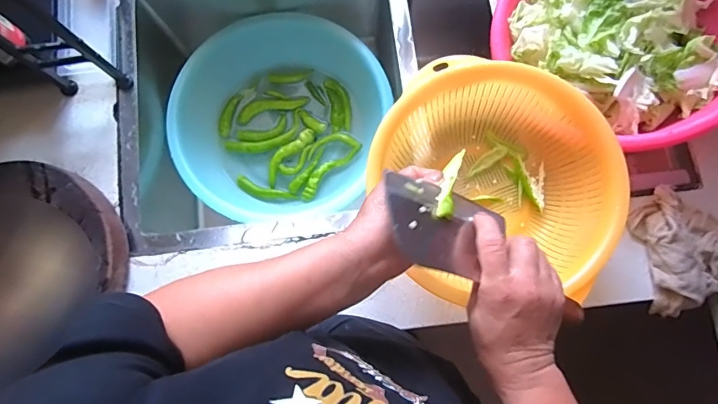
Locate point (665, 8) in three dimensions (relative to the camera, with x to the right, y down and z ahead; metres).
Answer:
(0.380, -0.240, 0.534)

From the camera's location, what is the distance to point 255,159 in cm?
75.9

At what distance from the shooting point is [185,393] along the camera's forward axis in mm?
245

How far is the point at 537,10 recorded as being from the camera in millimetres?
570

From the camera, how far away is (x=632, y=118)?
1.828 feet

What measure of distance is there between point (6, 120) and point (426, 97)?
57.2cm

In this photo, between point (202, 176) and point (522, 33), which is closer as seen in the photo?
point (522, 33)

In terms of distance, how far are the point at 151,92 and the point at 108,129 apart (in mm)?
95

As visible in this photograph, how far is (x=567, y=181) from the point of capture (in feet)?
1.756

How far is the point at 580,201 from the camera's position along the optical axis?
0.516 meters

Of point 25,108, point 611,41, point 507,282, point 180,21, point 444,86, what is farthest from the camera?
point 180,21

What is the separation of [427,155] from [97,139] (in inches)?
17.54

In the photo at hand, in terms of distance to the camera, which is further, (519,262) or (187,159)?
(187,159)

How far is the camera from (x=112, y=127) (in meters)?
0.597

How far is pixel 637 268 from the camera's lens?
55.0 centimetres

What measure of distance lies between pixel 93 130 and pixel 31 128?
9.3cm

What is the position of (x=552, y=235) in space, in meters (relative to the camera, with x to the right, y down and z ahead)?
(0.235, 0.040, 0.527)

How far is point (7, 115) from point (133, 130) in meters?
0.178

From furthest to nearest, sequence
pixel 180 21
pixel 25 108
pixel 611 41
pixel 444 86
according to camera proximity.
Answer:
pixel 180 21 > pixel 25 108 > pixel 611 41 > pixel 444 86

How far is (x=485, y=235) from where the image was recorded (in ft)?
1.208

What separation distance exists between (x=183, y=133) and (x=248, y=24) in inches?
8.01

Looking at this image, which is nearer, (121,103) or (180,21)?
(121,103)

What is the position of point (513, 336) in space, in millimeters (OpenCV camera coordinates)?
(123, 107, 347)
